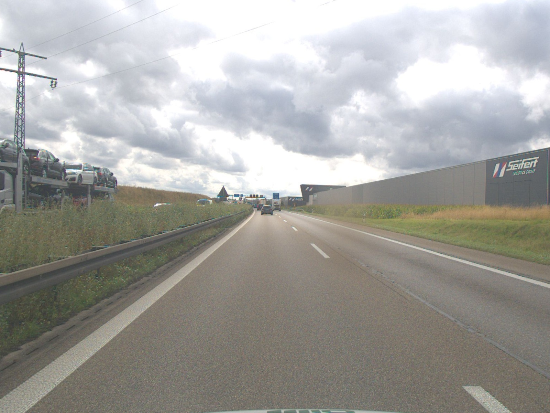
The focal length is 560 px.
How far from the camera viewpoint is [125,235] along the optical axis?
12.7 m

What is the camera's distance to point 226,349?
598 centimetres

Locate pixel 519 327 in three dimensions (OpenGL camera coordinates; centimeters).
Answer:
(314, -148, -710)

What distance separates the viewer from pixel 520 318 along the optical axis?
770cm

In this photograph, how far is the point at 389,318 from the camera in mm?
7651

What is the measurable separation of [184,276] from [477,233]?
20.5m

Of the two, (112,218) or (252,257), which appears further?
(252,257)

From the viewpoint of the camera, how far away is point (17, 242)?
7348mm

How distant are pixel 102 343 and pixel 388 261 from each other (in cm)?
1066

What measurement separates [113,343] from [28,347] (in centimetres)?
91

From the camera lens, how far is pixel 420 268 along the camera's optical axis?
1382 centimetres

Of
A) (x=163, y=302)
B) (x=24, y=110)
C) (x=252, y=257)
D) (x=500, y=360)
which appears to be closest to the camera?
(x=500, y=360)

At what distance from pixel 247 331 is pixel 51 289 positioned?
8.80ft

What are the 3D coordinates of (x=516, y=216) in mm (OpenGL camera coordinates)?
(13460, -557, -30791)

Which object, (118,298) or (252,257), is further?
(252,257)

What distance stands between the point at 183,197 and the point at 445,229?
618 inches

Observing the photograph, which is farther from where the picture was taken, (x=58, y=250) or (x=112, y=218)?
(x=112, y=218)

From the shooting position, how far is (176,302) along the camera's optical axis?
8.81m

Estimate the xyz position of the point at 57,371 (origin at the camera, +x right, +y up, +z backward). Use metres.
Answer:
(-2.00, -1.44, -5.13)

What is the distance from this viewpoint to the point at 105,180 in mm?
39117

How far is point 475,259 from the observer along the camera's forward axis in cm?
1652

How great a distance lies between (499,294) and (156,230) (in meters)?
9.74

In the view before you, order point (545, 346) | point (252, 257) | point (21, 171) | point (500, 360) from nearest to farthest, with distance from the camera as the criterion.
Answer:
point (500, 360), point (545, 346), point (252, 257), point (21, 171)
